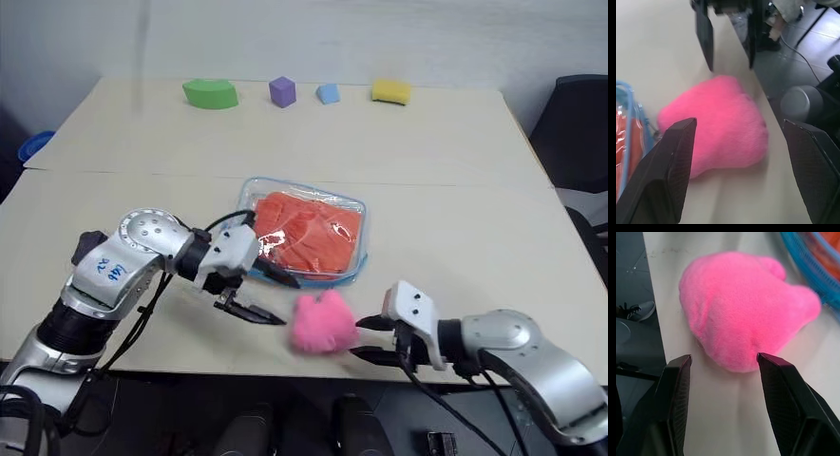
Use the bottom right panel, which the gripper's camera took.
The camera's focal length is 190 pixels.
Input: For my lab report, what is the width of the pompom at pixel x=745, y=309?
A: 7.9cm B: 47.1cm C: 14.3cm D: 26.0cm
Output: A
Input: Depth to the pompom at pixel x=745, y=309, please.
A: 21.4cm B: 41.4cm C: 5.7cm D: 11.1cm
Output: D
